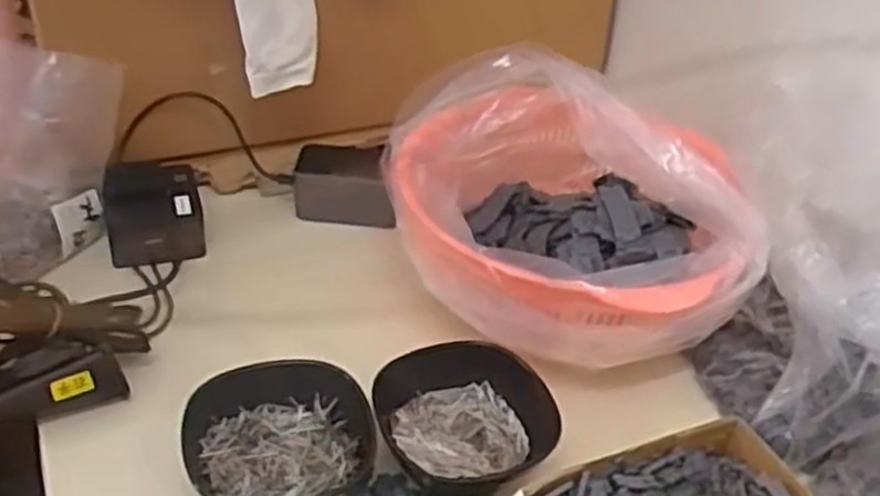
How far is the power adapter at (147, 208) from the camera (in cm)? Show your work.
Edges: (152, 162), (152, 265)
Actual size ~ 8.4 cm
Apparent size = 265 - 162 = 103 px
Focal length ~ 860 px
Depth = focal length * actual size / apparent size = 860 * 8.4 / 103 = 70.1 cm
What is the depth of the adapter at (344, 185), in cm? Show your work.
Edges: (292, 186), (385, 186)
Actual size ~ 8.1 cm
Apparent size = 385 - 292 = 93 px
Depth = focal length * actual size / apparent size = 860 * 8.1 / 93 = 74.9 cm
